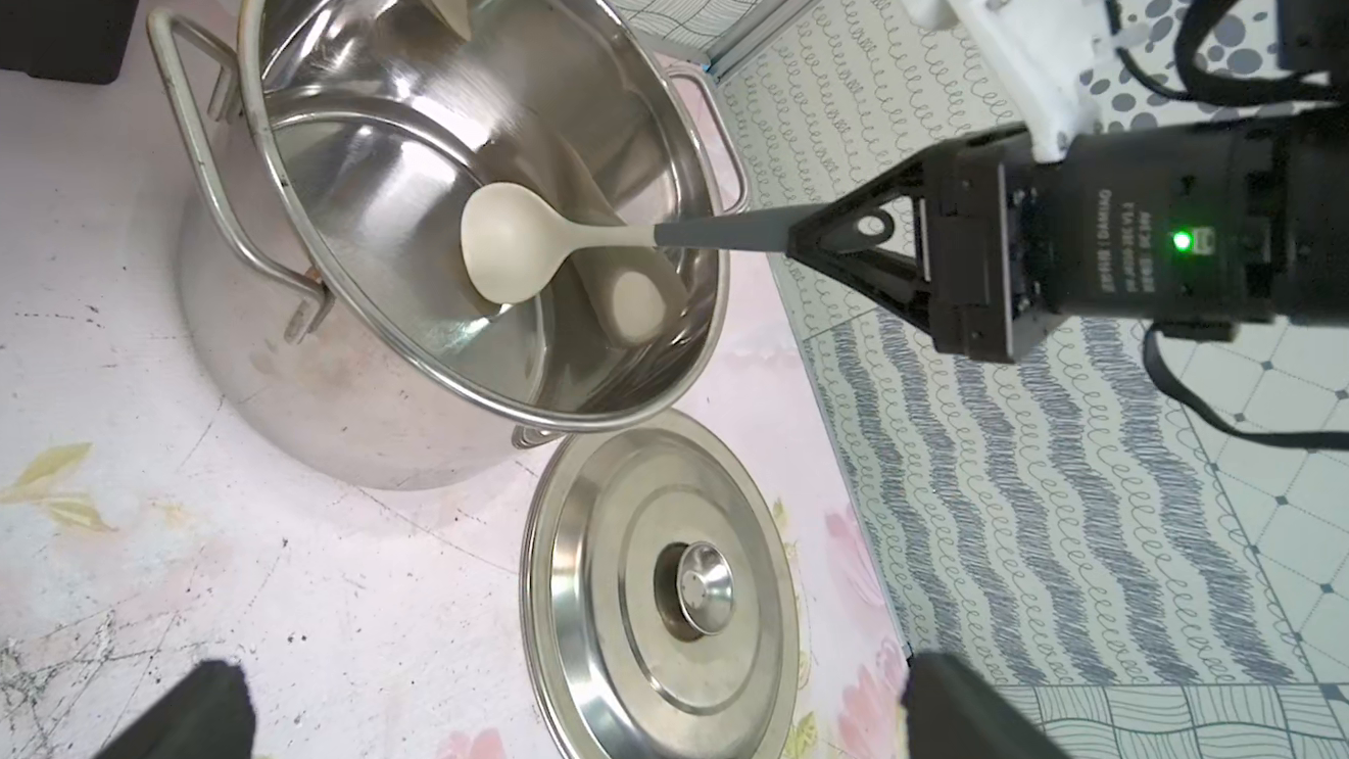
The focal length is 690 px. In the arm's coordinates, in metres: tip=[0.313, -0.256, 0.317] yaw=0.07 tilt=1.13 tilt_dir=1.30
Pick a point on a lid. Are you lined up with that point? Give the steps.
Lid: at (661, 631)
Going straight down, the gripper lands at: (181, 741)
Offset right in the image ≈ 0.275 m
Offset up in the image ≈ 0.063 m
Image right, in the arm's axes = (cos(yaw), sin(yaw)) = (cos(0.07), sin(0.07)) = (0.998, 0.070)
Image up, in the arm's axes = (-sin(yaw), cos(yaw)) = (-0.070, 0.998)
Move = offset right × image right + offset up × image up = 0.275 × (0.998, 0.070) + 0.063 × (-0.070, 0.998) = (0.270, 0.082) m
New position = tip + move = (0.313, -0.256) + (0.270, 0.082) = (0.583, -0.174) m
Length of the move = √(0.270² + 0.082²) = 0.282 m
Lined up (within 0.02 m)? 0.282 ≥ 0.02, so no
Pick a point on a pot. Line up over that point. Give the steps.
Pot: at (429, 64)
Going straight down, the gripper lands at: (181, 741)
Offset right in the image ≈ 0.036 m
Offset up in the image ≈ 0.356 m
Image right, in the arm's axes = (cos(yaw), sin(yaw)) = (cos(0.07), sin(0.07)) = (0.998, 0.070)
Image up, in the arm's axes = (-sin(yaw), cos(yaw)) = (-0.070, 0.998)
Move = offset right × image right + offset up × image up = 0.036 × (0.998, 0.070) + 0.356 × (-0.070, 0.998) = (0.011, 0.358) m
New position = tip + move = (0.313, -0.256) + (0.011, 0.358) = (0.324, 0.102) m
Length of the move = √(0.011² + 0.358²) = 0.358 m
Lined up to begin with (within 0.02 m)? 0.358 ≥ 0.02, so no
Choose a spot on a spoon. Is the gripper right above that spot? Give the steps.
Spoon: at (518, 239)
Going straight down, the gripper lands at: (181, 741)
Offset right in the image ≈ 0.127 m
Offset up in the image ≈ 0.282 m
Image right, in the arm's axes = (cos(yaw), sin(yaw)) = (cos(0.07), sin(0.07)) = (0.998, 0.070)
Image up, in the arm's axes = (-sin(yaw), cos(yaw)) = (-0.070, 0.998)
Move = offset right × image right + offset up × image up = 0.127 × (0.998, 0.070) + 0.282 × (-0.070, 0.998) = (0.107, 0.290) m
New position = tip + move = (0.313, -0.256) + (0.107, 0.290) = (0.420, 0.034) m
Length of the move = √(0.107² + 0.290²) = 0.309 m
Lined up (within 0.02 m)? 0.309 ≥ 0.02, so no
